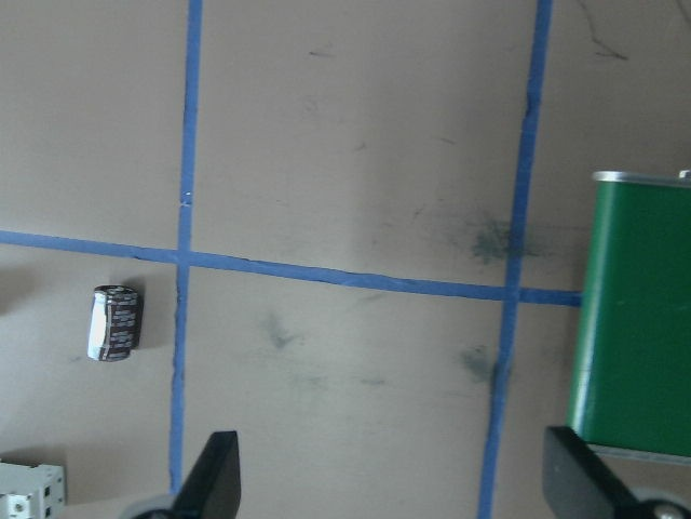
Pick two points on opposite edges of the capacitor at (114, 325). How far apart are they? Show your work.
Real span: about 5.5 cm
Endpoints: (111, 360), (119, 285)
Span in pixels = sqrt((119 - 111)^2 + (360 - 285)^2) = 75 px
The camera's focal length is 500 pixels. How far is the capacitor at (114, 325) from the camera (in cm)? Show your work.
Depth = focal length * real span / span in pixels = 500 * 5.5 / 75 = 36.7 cm
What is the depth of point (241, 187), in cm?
36.7
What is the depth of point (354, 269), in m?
0.364
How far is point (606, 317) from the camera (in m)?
0.279
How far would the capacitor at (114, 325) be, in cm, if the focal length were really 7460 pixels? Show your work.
Depth = focal length * real span / span in pixels = 7460 * 5.5 / 75 = 547.1 cm
